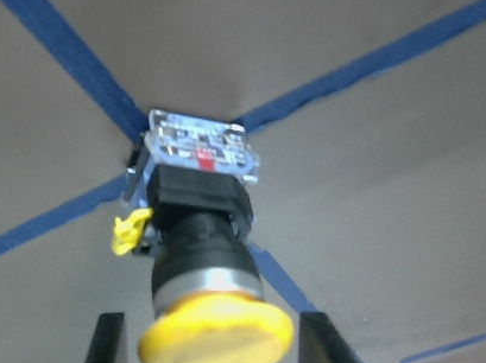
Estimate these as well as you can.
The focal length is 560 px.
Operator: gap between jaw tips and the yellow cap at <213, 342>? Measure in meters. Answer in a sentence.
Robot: The yellow cap at <213, 342> is located 0.009 meters from the end effector's fingertips.
